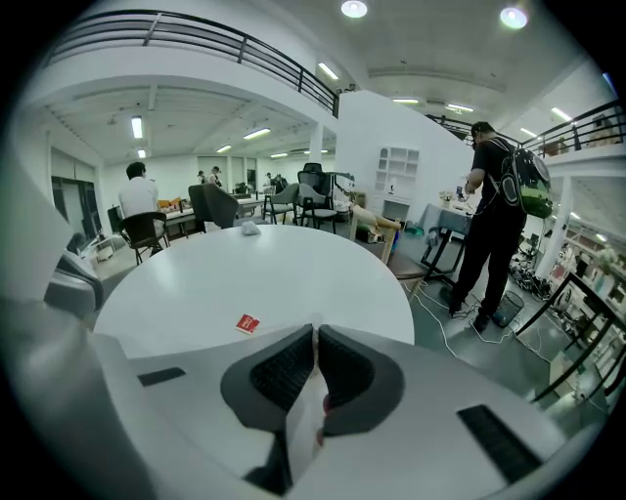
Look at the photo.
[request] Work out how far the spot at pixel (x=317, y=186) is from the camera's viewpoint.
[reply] around 2.61 metres
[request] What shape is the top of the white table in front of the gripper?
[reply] The white tabletop is round.
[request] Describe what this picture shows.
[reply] A wide-angle view from a gripper shows a white table with a small red item and a crumpled white wad on it, in a large open room with chairs, people at desks and a person wearing a backpack standing on the right.
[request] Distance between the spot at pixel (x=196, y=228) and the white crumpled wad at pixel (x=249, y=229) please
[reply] around 2.44 metres
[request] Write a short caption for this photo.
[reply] Gripper's view of a white table in a busy workspace
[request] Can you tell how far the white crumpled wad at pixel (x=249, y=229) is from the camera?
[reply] around 0.37 metres
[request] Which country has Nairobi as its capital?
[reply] Kenya
